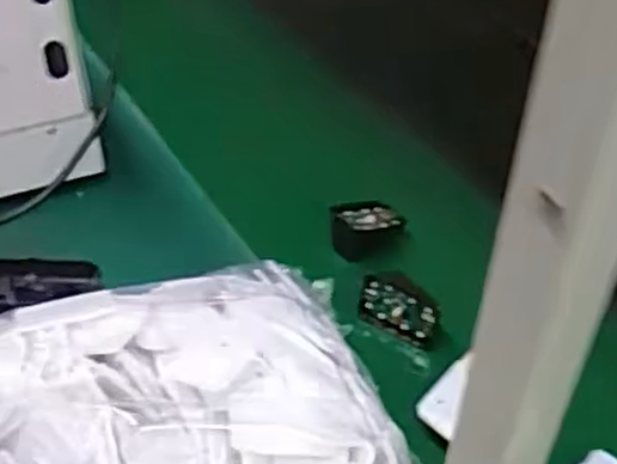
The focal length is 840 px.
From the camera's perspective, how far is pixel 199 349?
56.3cm

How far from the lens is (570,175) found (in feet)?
1.08

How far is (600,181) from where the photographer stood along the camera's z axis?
328 millimetres

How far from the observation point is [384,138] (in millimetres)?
1709

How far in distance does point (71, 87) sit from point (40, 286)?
0.18m

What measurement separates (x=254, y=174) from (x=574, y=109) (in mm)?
1495

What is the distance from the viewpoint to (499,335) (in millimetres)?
394

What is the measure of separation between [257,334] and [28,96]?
0.32 meters

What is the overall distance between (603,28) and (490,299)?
13.3cm

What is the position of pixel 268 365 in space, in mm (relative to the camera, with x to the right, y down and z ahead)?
(-26, 90, 556)

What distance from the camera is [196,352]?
1.845 ft

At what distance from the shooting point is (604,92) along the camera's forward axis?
0.30 metres

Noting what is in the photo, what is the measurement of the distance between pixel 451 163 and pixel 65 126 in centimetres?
106.5

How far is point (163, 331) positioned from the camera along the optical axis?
1.891 feet

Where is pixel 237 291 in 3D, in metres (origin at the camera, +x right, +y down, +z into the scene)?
(-0.050, 0.044, 0.606)

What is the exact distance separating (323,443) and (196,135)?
128.6 cm

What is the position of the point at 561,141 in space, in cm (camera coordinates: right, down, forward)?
(9.8, -3.4, 32.1)

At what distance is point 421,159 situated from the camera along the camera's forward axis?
5.602ft
